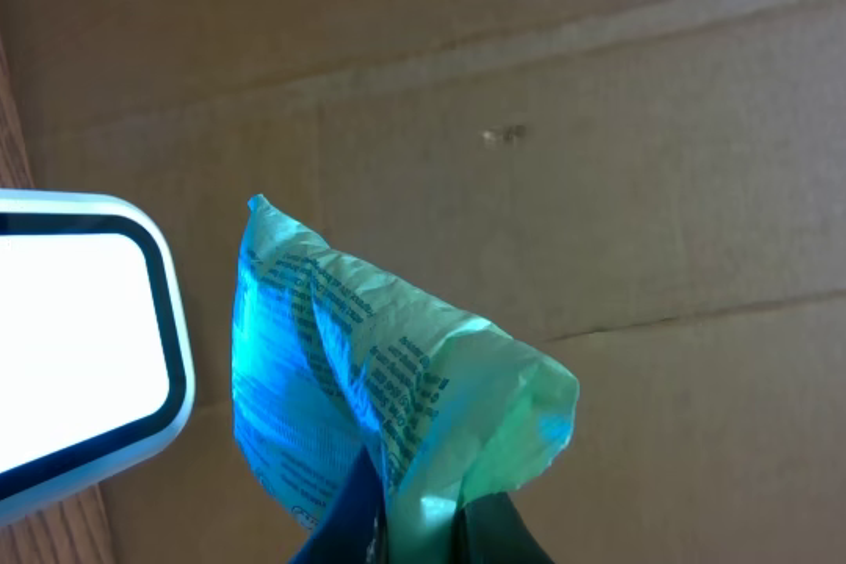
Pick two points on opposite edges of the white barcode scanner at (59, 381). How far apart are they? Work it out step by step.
Physical size ~ 8.7 cm
Opposite edges: (59, 193), (59, 498)
Size in pixels = 498 - 193 = 305 px
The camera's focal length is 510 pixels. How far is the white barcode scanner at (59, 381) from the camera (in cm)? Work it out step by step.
Depth = focal length * physical size / size in pixels = 510 * 8.7 / 305 = 14.5 cm
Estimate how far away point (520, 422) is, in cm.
8.0
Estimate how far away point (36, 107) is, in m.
0.246
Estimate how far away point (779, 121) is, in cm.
22.8
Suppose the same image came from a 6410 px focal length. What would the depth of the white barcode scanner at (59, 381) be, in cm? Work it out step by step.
Depth = focal length * physical size / size in pixels = 6410 * 8.7 / 305 = 182.8 cm
